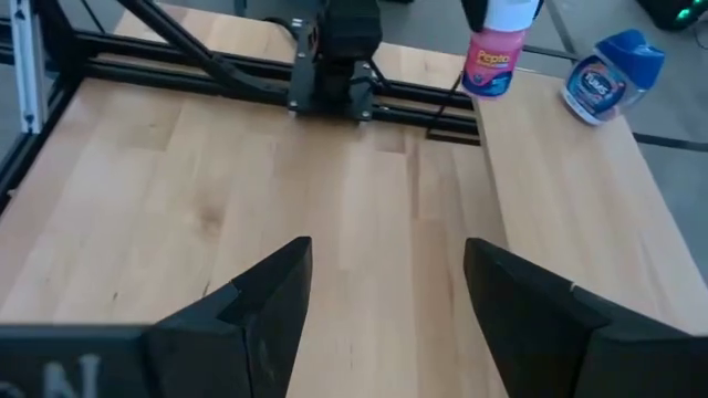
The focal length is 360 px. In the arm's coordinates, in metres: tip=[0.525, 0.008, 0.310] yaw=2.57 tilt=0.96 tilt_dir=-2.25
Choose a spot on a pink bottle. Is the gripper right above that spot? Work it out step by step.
Pink bottle: pixel (493, 54)
Spot straight below the gripper: (312, 384)
Gap right in the image ~ 0.102 m
Gap up in the image ~ 0.188 m
Image right, in the arm's axes = (cos(yaw), sin(yaw)) = (cos(2.57), sin(2.57)) = (-0.841, 0.541)
Image up, in the arm's axes = (-sin(yaw), cos(yaw)) = (-0.541, -0.841)
Move = gap right * image right + gap up * image up = 0.102 * (-0.841, 0.541) + 0.188 * (-0.541, -0.841) = (-0.187, -0.103) m
New position = tip + move = (0.525, 0.008) + (-0.187, -0.103) = (0.338, -0.095) m
Distance to move = sqrt((-0.187)**2 + (-0.103)**2) = 0.213 m
Lined up (within 0.02 m)? 0.213 >= 0.02, so no
